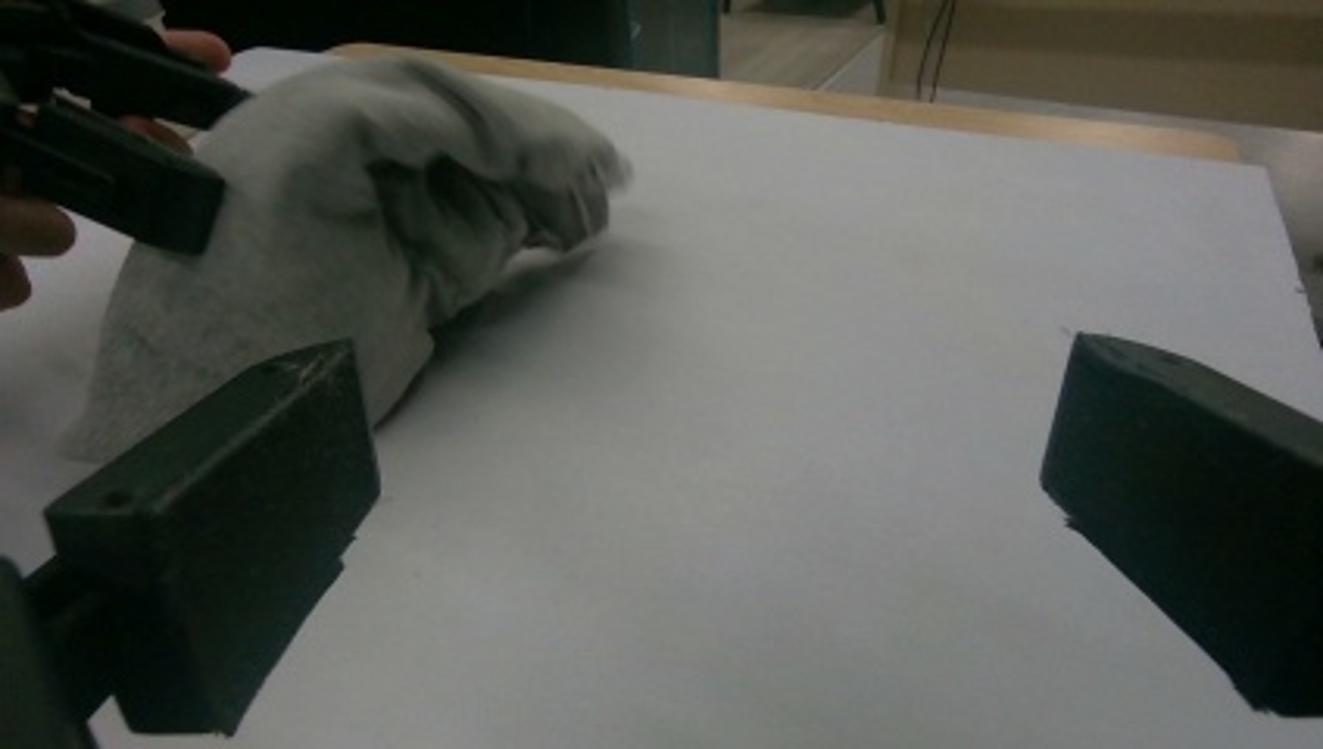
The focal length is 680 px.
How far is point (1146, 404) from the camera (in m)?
0.071
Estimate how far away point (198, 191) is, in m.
0.177
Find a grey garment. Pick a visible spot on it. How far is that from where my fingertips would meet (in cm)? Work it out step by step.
Where the fingertips would meet: at (714, 413), depth ≈ 11.2 cm
Grey garment: at (400, 170), depth ≈ 22.3 cm
Forward = object depth − fingertip depth = 22.3 − 11.2 = 11.1 cm
Right of the fingertips ≈ -9.4 cm
Down from the fingertips ≈ -7.4 cm
Distance = √(forward² + right² + down²) = √(11.1² + (-9.4)² + (-7.4)²) = 16.3 cm
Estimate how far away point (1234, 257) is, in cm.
28.9
